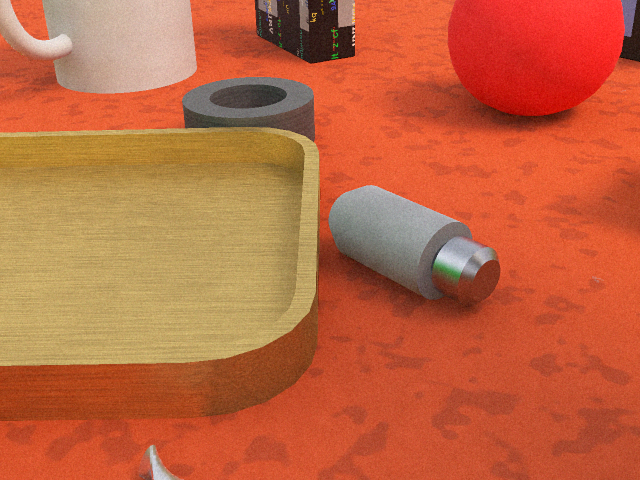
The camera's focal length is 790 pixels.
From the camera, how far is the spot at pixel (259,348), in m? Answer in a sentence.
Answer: In camera coordinates, the spot at pixel (259,348) has a depth of 0.175 m.
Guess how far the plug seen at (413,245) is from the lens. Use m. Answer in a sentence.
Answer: The camera is separated from the plug seen at (413,245) by 0.209 m.
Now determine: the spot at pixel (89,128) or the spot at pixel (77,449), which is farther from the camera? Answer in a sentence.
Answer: In this photo, of the spot at pixel (89,128) and the spot at pixel (77,449), the more distant one is the spot at pixel (89,128).
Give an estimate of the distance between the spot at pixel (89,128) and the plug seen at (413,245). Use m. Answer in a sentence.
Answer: The distance from the spot at pixel (89,128) to the plug seen at (413,245) is 0.198 m.
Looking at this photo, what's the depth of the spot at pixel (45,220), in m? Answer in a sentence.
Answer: Relative to the camera, the spot at pixel (45,220) sits at a depth of 0.264 m.
